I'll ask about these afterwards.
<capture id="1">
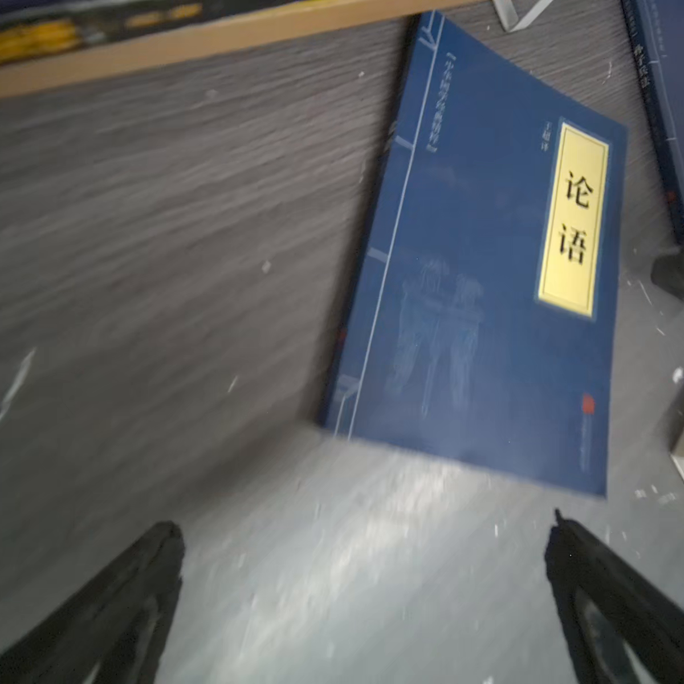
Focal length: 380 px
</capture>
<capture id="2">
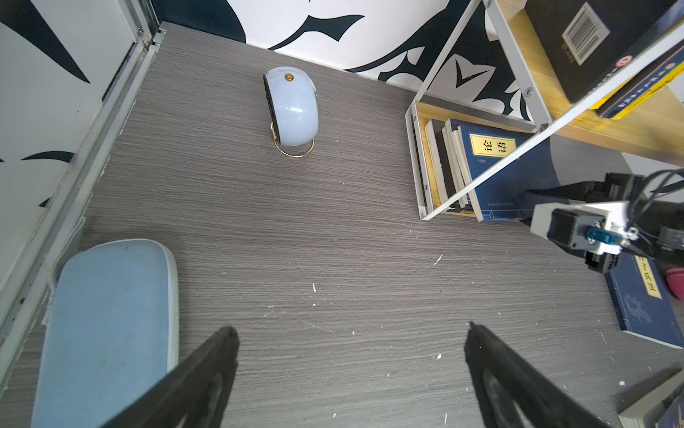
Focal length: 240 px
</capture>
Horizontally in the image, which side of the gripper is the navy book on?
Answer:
right
